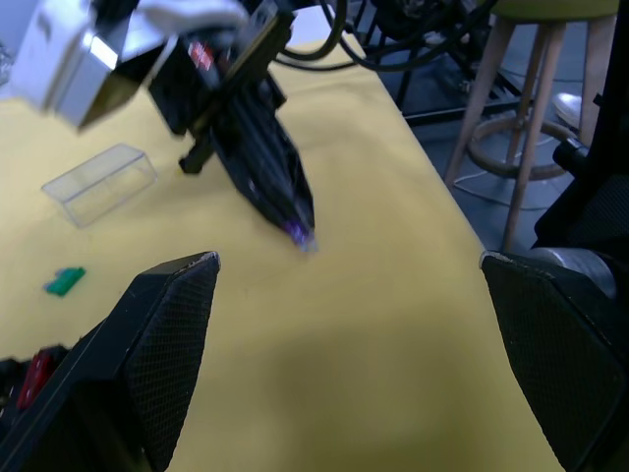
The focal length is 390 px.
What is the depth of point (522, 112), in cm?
101.3
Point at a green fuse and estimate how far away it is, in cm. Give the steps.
Pixel: (69, 275)
Edge pixels: (51, 293), (75, 268)
Apparent size = sqrt((75 - 51)^2 + (293 - 268)^2) = 35 px
Actual size ≈ 1.8 cm
Distance = focal length * actual size / apparent size = 390 * 1.8 / 35 = 20.1 cm
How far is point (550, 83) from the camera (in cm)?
85.8
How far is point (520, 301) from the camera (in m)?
0.084
